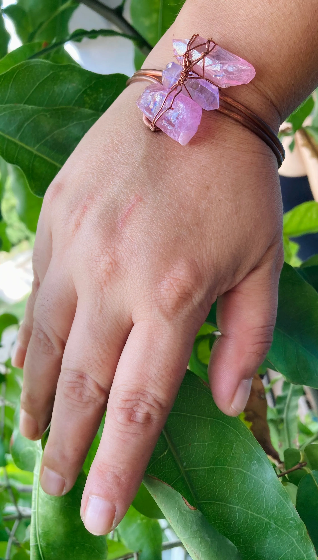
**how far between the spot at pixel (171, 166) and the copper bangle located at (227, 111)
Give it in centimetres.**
around 3.0cm

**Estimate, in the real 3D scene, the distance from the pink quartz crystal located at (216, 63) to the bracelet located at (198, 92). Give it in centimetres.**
around 1.2cm

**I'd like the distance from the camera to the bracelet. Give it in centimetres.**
around 21.6cm

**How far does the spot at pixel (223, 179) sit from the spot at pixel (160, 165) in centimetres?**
around 2.4cm

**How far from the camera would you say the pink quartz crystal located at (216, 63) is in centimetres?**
around 21.1cm

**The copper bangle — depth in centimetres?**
around 21.9cm

